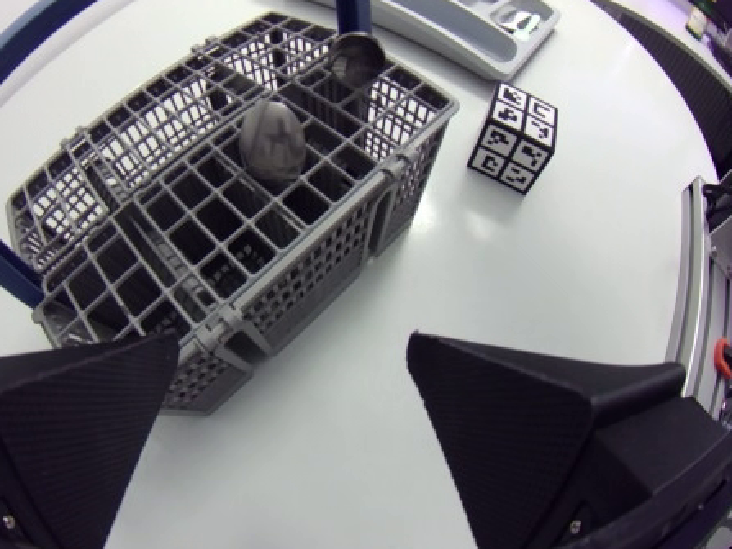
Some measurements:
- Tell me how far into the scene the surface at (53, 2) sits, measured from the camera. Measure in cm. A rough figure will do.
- Roughly 6 cm.
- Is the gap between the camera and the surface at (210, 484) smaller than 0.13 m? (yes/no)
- No
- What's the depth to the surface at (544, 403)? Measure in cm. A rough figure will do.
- Somewhere near 6 cm.
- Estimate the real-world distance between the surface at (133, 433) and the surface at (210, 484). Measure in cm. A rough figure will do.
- Best guess: 17 cm.
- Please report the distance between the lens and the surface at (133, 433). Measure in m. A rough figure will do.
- About 0.07 m.
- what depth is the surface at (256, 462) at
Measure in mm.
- Maybe 209 mm.
